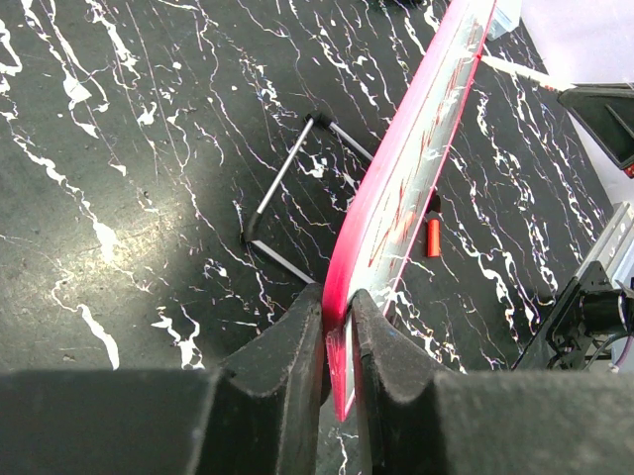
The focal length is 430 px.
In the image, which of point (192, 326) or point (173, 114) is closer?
point (192, 326)

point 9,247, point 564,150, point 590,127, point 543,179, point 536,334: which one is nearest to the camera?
point 9,247

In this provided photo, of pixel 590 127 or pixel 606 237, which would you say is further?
pixel 606 237

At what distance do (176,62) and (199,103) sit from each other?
37 millimetres

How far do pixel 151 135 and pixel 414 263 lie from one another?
276mm

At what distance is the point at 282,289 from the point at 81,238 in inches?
5.96

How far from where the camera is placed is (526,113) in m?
0.63

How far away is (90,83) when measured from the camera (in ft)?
1.04

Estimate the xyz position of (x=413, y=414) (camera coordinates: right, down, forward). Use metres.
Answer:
(0.010, 0.018, 0.043)

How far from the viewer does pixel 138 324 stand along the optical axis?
30.0cm

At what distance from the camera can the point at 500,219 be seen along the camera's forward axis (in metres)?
0.54

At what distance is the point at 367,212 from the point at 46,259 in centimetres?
25.1

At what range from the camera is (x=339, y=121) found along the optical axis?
432 mm

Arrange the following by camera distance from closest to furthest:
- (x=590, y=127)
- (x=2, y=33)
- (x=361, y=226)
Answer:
1. (x=361, y=226)
2. (x=2, y=33)
3. (x=590, y=127)

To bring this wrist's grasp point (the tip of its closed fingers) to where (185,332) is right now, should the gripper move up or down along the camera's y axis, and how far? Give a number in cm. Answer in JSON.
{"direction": "down", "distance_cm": 5.0}

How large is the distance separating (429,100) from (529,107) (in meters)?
0.59

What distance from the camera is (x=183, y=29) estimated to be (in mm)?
365

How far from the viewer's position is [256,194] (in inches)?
14.44

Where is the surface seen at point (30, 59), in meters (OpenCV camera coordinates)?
(-0.194, -0.120, 0.300)

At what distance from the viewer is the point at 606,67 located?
2.169ft

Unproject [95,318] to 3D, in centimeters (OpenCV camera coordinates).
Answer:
(-14.5, 5.3, 28.8)

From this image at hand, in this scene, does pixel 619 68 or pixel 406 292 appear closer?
pixel 406 292

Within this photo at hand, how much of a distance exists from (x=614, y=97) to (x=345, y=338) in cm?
34.9

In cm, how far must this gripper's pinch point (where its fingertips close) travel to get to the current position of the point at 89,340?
20.9

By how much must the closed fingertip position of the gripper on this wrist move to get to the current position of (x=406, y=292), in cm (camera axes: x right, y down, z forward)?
(8.5, 3.7, 28.3)

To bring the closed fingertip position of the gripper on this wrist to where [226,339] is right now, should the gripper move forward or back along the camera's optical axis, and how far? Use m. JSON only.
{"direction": "forward", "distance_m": 0.179}

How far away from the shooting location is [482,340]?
1.560ft
